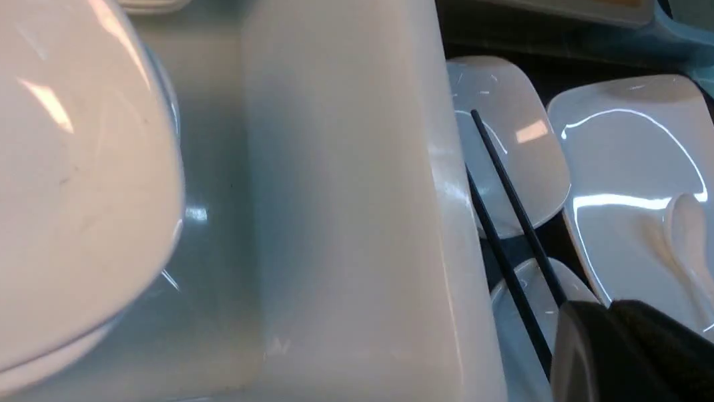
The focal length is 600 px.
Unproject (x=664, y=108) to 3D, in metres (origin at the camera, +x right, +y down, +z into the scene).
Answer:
(0.291, -0.088, 0.565)

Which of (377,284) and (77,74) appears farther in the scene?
(377,284)

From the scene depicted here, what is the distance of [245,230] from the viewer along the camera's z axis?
337 mm

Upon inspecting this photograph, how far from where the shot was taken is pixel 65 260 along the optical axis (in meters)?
0.17

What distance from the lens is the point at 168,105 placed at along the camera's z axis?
18.5 centimetres

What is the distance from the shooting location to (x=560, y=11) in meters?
0.38

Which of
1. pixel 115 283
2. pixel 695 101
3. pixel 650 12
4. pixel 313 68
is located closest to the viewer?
pixel 115 283

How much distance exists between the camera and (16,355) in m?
0.16

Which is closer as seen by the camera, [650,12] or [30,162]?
[30,162]

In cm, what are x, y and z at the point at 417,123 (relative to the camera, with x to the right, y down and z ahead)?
(2.3, -2.9, 22.3)

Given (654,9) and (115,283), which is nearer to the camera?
(115,283)

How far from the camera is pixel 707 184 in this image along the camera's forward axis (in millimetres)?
568

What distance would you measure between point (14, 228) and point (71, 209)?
0.02m

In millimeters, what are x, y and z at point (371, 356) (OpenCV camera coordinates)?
(6, 64, 249)

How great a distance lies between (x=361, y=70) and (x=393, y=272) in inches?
3.32

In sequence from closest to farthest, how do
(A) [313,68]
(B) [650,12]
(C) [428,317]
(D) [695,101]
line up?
(C) [428,317]
(A) [313,68]
(B) [650,12]
(D) [695,101]

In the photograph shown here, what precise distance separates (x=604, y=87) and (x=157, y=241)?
45.7cm

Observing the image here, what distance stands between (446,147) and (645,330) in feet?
0.43

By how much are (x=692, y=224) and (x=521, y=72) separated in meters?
0.24

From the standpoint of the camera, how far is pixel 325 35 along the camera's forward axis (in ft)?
0.90

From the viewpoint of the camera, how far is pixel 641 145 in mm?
541

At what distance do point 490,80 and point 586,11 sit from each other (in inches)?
3.01

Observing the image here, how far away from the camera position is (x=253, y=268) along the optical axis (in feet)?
1.09
